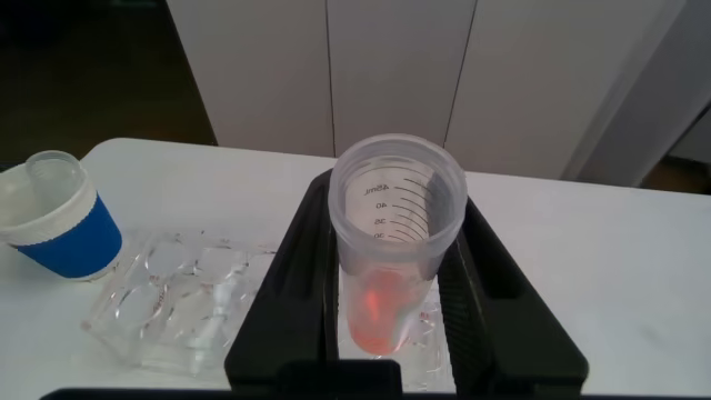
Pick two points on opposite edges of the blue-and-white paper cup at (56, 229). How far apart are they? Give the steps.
Actual size ≈ 10.8 cm
Edges: (21, 165), (84, 279)
Apparent size = √((84 - 21)² + (279 - 165)²) = 130 px
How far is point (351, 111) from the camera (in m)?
1.20
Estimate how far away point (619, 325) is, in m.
0.29
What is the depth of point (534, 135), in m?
0.94
